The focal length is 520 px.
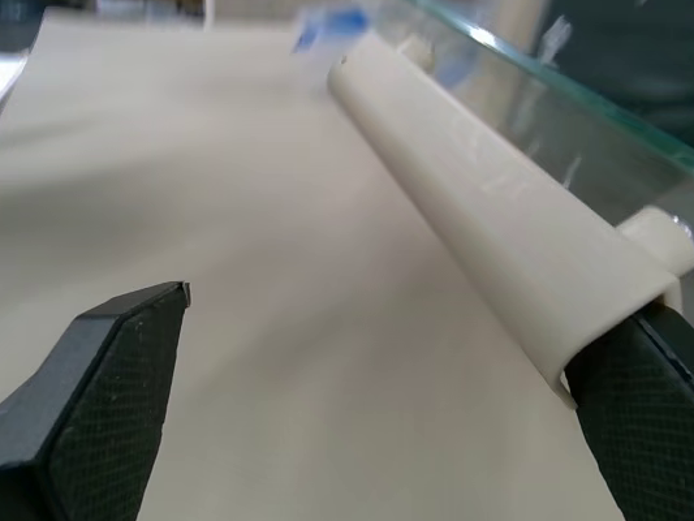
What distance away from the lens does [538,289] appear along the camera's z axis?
82 millimetres

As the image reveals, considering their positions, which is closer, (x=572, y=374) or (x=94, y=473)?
(x=94, y=473)

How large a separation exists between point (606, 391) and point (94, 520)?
0.240 feet

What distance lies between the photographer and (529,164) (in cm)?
9.9

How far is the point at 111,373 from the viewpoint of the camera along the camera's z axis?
0.222ft

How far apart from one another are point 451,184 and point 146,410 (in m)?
0.072

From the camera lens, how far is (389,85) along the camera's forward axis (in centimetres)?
12.4

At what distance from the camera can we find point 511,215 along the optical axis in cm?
9.4

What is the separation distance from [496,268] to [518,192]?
15 mm

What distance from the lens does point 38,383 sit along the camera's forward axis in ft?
0.206

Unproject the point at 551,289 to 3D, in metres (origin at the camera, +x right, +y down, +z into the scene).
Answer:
(0.032, 0.005, 0.079)

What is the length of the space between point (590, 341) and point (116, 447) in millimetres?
72

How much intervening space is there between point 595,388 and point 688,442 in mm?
18

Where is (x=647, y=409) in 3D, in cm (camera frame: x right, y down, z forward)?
(4.1, 2.0, 6.9)

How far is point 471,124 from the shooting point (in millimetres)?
111

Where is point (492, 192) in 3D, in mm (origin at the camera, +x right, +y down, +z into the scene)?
(28, -13, 100)

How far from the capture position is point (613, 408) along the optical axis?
76 millimetres

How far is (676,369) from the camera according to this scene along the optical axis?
2.58 inches
